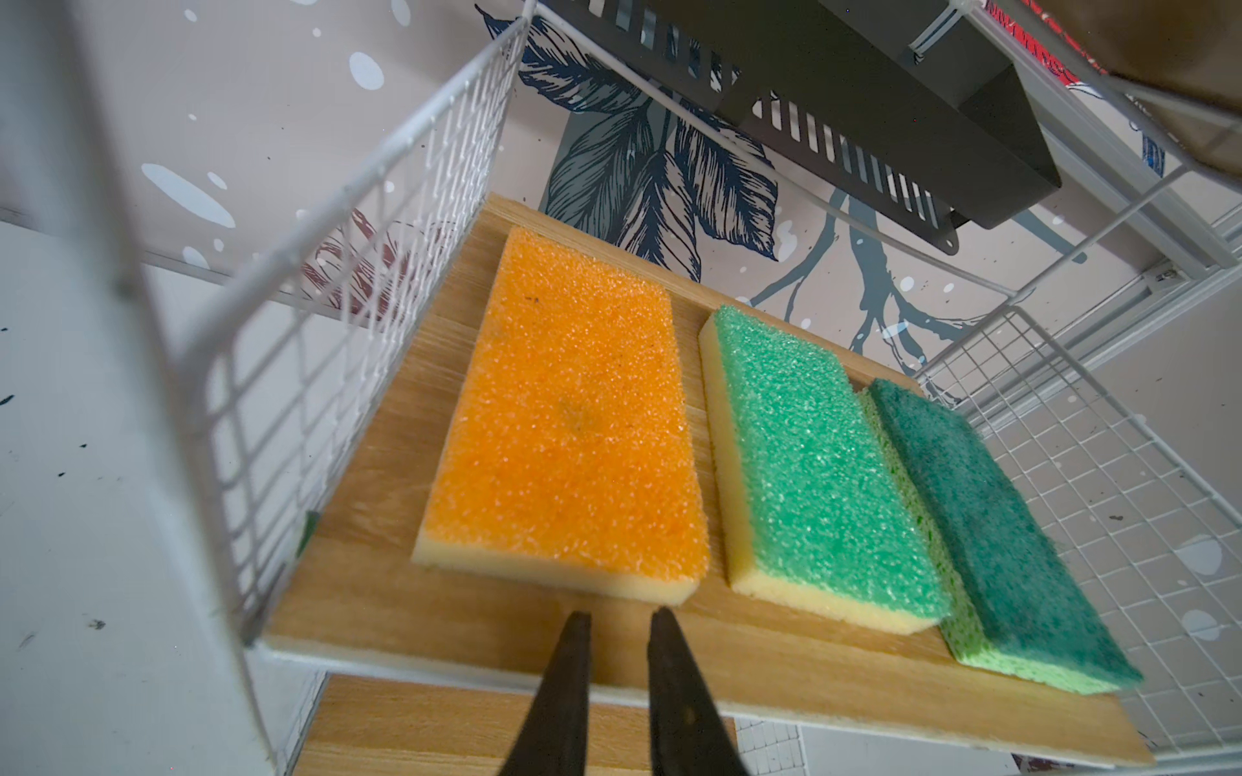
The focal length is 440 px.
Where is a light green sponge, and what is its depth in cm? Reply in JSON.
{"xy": [825, 548], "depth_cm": 12.9}
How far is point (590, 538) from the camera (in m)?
0.10
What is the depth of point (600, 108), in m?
0.37
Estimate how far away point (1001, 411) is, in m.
0.60
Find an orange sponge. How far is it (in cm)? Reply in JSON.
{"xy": [566, 499], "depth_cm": 10.5}
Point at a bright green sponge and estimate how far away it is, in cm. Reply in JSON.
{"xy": [1024, 626], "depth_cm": 14.4}
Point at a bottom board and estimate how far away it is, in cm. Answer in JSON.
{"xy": [372, 615], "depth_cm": 9.0}
